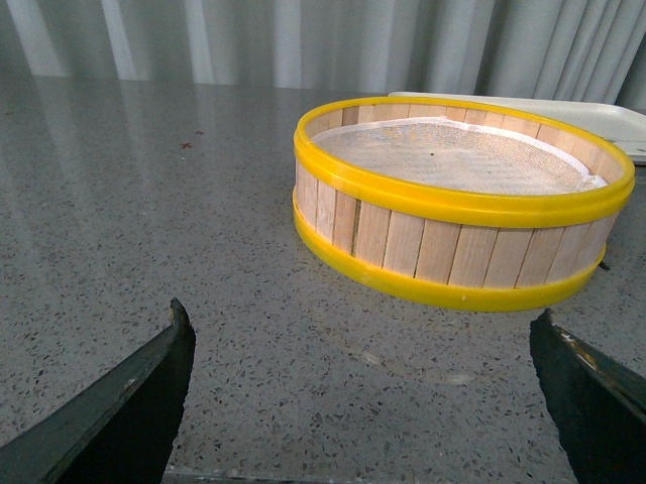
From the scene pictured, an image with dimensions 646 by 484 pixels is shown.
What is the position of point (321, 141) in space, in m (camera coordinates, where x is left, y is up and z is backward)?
(0.001, 0.083, -0.315)

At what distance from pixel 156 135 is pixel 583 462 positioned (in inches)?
18.92

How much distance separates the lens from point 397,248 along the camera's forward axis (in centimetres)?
21.0

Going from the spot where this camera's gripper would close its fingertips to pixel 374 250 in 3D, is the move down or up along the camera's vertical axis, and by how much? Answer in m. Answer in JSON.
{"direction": "up", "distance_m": 0.020}

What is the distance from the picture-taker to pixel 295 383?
0.172 m

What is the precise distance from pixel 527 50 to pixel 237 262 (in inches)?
26.62

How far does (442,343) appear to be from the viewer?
0.647ft

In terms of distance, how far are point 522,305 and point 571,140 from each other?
0.166 m

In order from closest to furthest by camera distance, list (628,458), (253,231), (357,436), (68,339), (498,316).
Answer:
(628,458), (357,436), (68,339), (498,316), (253,231)

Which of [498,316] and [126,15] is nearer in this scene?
[498,316]

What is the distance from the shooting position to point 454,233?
0.195 metres

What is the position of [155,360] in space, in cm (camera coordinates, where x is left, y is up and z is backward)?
(3.3, -2.2, -8.0)

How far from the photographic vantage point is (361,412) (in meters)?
0.161

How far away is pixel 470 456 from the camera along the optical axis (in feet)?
0.482

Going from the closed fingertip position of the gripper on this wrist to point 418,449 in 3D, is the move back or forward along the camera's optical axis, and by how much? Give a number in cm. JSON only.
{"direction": "forward", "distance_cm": 4.7}

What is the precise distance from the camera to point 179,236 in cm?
27.2

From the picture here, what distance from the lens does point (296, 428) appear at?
0.154 meters

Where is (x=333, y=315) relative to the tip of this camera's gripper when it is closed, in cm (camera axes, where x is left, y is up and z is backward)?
(0.3, -1.4, -11.0)

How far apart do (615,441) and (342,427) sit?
0.326ft

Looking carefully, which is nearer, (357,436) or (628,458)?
(628,458)

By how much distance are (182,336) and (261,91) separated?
0.698 m

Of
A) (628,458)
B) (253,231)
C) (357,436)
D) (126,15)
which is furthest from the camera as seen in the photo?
(126,15)

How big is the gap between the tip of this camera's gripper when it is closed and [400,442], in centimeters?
7.4

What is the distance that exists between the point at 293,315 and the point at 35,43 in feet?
2.561

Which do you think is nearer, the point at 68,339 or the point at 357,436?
the point at 357,436

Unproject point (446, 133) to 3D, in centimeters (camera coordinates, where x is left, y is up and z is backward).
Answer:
(-11.5, 10.6, -37.3)

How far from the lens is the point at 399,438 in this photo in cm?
15.3
